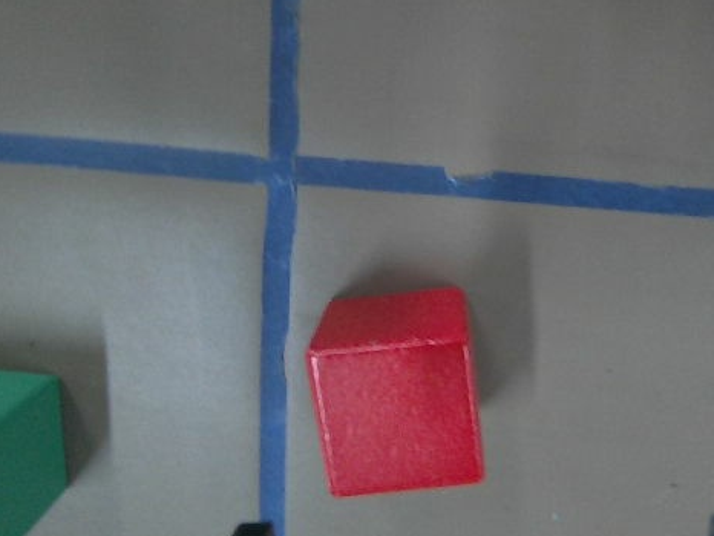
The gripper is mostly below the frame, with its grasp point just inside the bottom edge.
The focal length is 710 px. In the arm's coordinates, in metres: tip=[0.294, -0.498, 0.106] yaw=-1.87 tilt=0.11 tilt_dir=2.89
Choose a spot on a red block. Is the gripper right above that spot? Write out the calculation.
Red block: at (389, 360)
Spot straight below the gripper: (473, 429)
Offset right in the picture ≈ -0.025 m
Offset up in the picture ≈ 0.023 m
Picture right, in the arm's axes = (cos(yaw), sin(yaw)) = (cos(-1.87), sin(-1.87)) = (-0.295, -0.956)
Picture up, in the arm's axes = (-sin(yaw), cos(yaw)) = (0.956, -0.295)
Move = offset right × picture right + offset up × picture up = -0.025 × (-0.295, -0.956) + 0.023 × (0.956, -0.295) = (0.029, 0.017) m
Target = tip + move = (0.294, -0.498) + (0.029, 0.017) = (0.323, -0.481) m
Length of the move = √(0.029² + 0.017²) = 0.034 m
Lined up (within 0.02 m)? 0.034 ≥ 0.02, so no
